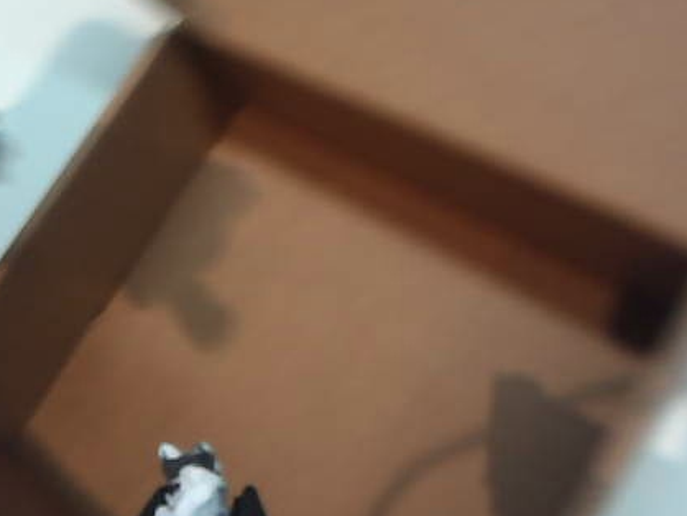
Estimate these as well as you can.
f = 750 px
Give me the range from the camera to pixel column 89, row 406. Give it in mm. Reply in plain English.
The camera is 304 millimetres from pixel column 89, row 406.
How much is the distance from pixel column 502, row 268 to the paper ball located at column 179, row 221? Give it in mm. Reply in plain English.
The camera can't see the paper ball from here.
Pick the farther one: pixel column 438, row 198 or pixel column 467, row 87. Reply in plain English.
The farther one is pixel column 438, row 198.
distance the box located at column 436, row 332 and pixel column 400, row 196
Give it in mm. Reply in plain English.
Looks like 55 millimetres.
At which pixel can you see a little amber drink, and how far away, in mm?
I don't see any little amber drink in this image.
